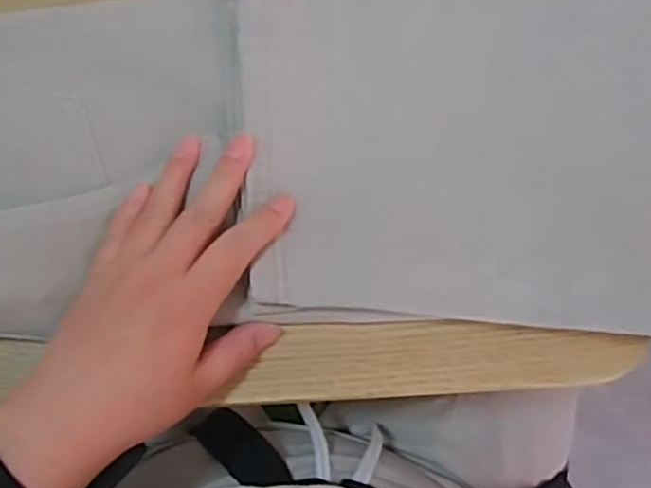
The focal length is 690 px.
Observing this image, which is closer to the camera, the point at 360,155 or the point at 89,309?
the point at 89,309

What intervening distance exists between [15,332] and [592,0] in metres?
0.310

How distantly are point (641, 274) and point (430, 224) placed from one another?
0.318 ft

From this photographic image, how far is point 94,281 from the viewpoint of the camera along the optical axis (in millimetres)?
320

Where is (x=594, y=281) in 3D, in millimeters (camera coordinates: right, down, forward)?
(123, 20, 350)

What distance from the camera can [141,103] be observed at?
343 millimetres

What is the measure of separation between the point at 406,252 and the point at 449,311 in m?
0.036

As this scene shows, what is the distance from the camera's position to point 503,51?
347 millimetres

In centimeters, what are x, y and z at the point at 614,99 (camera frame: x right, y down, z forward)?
(12.7, -6.4, 34.6)

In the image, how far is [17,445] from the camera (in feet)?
0.895

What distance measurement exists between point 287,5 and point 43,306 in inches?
7.36

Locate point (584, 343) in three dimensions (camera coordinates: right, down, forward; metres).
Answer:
(0.126, 0.052, 0.371)

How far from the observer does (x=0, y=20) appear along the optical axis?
33.0cm

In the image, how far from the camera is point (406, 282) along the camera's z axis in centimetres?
34.9

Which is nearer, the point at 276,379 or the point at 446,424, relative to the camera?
the point at 276,379

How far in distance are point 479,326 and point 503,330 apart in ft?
0.039

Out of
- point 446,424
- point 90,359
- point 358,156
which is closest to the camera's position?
point 90,359

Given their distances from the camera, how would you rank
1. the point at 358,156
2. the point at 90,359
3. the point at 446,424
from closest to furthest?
1. the point at 90,359
2. the point at 358,156
3. the point at 446,424

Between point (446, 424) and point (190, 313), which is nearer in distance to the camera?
point (190, 313)

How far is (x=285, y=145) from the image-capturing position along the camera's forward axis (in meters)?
0.343

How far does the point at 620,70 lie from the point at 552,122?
0.034 metres

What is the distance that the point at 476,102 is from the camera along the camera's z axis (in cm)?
35.0

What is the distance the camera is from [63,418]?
0.278 metres
